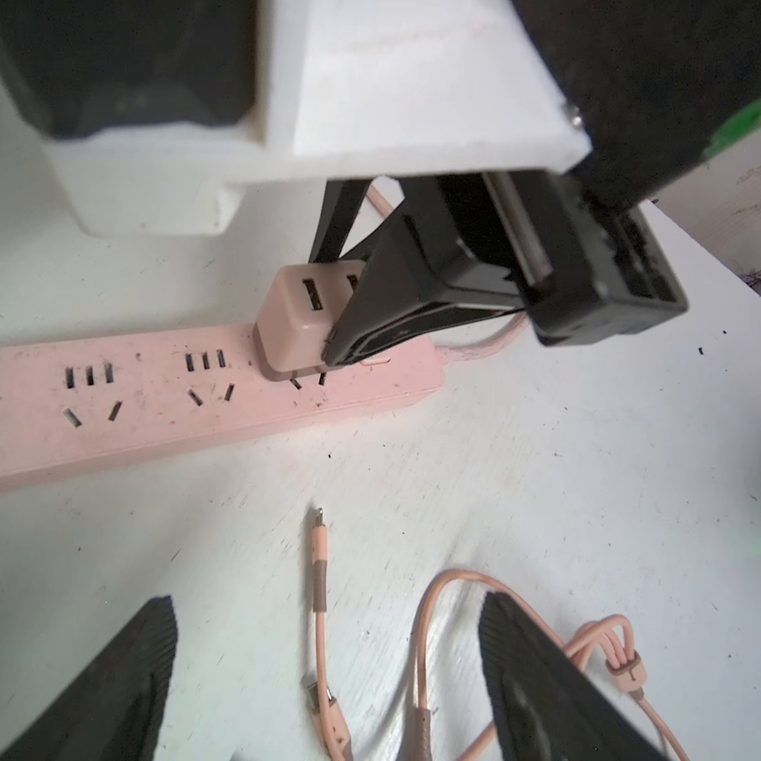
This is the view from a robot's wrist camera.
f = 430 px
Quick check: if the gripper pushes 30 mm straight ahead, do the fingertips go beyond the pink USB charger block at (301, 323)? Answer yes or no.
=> No.
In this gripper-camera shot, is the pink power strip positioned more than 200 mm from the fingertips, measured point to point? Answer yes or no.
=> No.
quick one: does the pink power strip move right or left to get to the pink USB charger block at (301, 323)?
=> right
